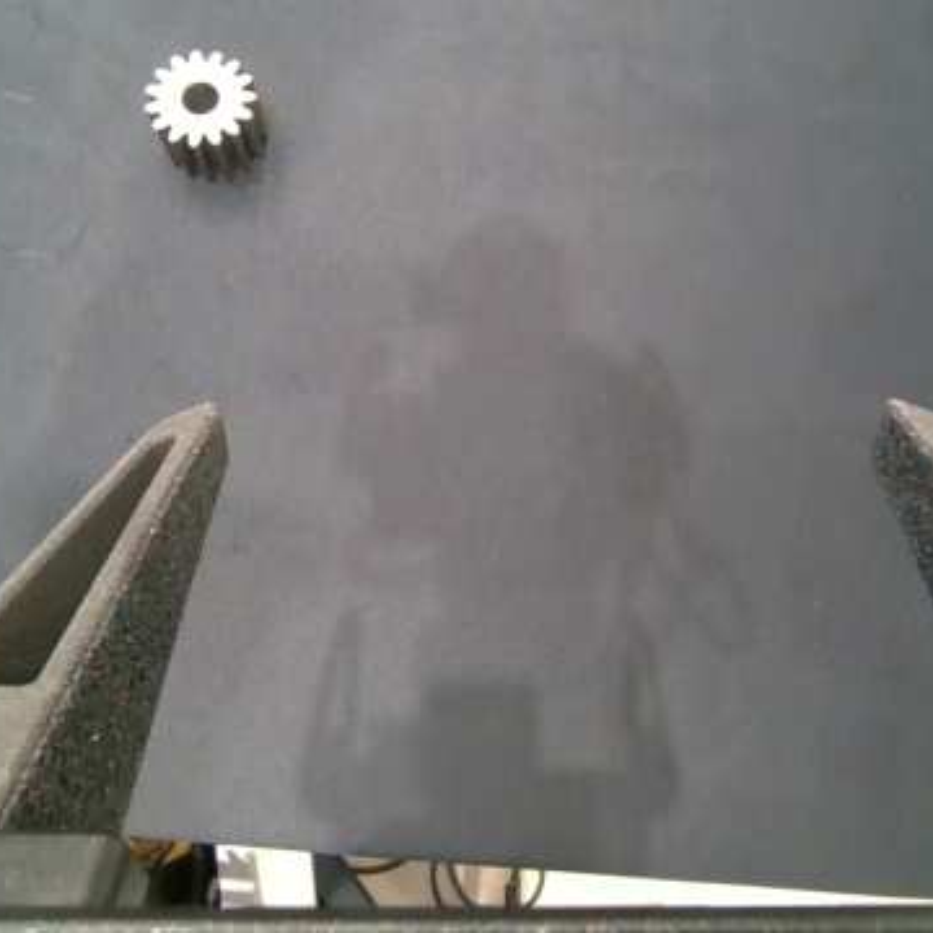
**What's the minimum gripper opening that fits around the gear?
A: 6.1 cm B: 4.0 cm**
B

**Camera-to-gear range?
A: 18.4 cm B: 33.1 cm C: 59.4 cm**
B

